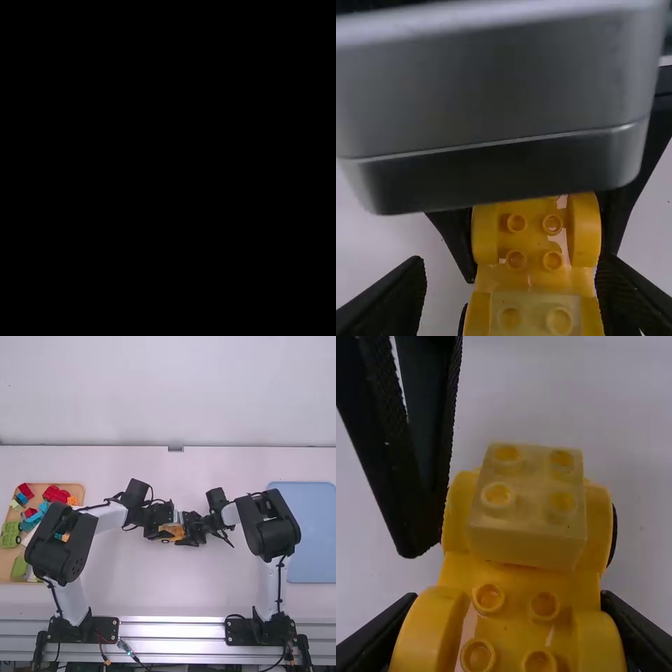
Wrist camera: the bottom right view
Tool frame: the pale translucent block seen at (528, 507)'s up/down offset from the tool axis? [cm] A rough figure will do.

up: 4 cm

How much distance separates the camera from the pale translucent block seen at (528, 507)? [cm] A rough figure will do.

8 cm

